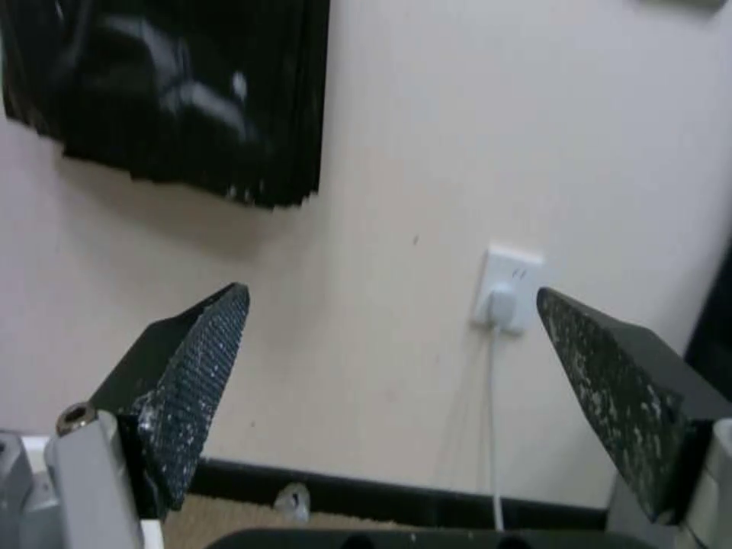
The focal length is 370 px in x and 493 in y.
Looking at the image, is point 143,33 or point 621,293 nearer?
point 143,33

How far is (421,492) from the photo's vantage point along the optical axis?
613 mm

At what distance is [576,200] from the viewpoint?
48.2cm

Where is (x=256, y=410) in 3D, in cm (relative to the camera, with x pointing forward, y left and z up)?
(56.7, 16.9, -15.4)

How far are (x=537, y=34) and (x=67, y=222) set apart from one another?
0.61m

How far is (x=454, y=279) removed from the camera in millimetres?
510

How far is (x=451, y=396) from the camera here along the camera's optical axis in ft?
1.86

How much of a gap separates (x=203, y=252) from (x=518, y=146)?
0.42 meters

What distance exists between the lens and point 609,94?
44.5 centimetres

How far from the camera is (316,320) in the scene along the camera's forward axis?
524 millimetres

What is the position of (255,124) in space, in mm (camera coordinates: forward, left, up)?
(373, 113, 116)

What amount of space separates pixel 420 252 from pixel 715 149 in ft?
1.29

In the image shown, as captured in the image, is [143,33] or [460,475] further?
[460,475]

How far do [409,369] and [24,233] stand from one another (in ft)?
1.77

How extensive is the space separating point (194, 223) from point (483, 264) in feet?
1.28

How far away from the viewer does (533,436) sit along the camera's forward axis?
59.2 centimetres

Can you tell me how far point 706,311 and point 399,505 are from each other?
51.4 cm

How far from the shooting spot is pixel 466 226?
1.600 ft

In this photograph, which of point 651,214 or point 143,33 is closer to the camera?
point 143,33

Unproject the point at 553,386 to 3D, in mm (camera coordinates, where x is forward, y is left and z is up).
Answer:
(565, -288, -126)

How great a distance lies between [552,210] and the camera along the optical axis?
1.591ft
